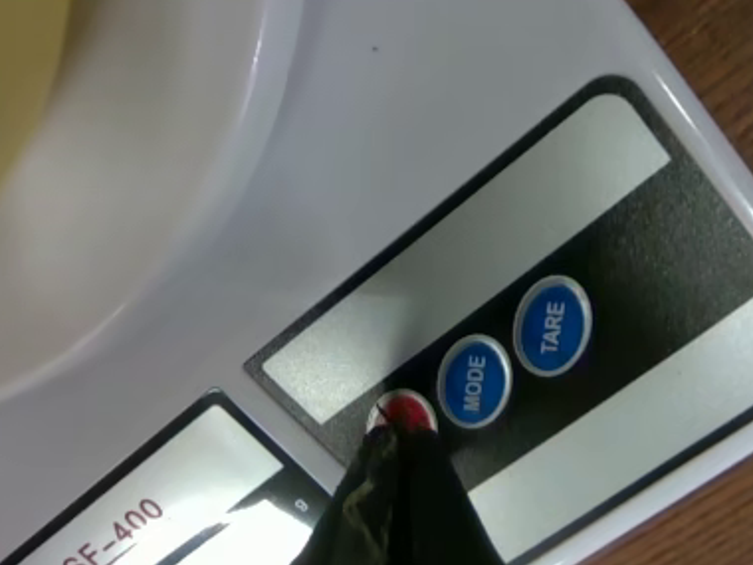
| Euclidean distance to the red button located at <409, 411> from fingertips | 0.3 inches |
